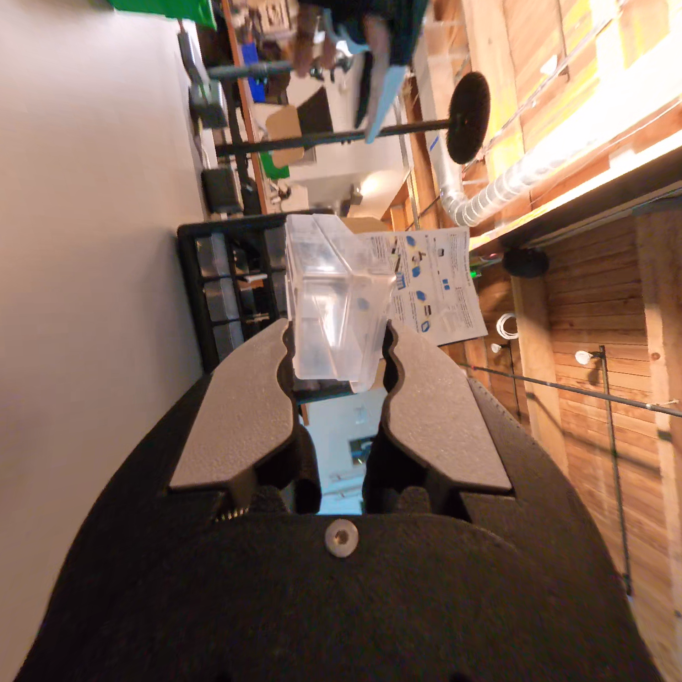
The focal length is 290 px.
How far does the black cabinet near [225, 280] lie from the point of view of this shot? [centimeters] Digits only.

38.7

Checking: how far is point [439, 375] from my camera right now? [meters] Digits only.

0.093

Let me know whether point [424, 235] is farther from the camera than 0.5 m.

Yes.

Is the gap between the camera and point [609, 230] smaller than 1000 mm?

No.

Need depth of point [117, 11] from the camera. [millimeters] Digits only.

322

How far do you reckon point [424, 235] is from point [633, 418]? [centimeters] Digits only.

306.8

